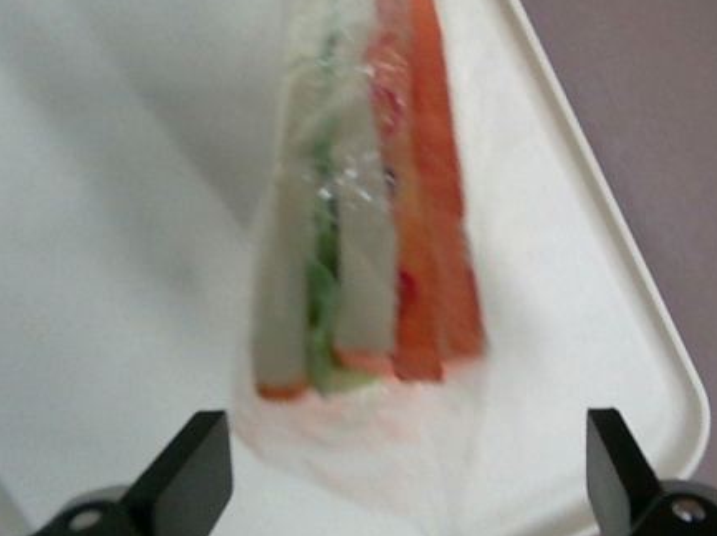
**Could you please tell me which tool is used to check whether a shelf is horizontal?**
A spirit level

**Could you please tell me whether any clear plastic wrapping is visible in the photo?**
Yes, there is.

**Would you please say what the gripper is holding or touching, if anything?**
The gripper doesn't appear to be holding or touching anything.

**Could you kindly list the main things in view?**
A wrapped sandwich, a white tray, gripper fingers and a purplish-grey surface

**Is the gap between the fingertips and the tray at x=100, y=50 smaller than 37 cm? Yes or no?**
yes

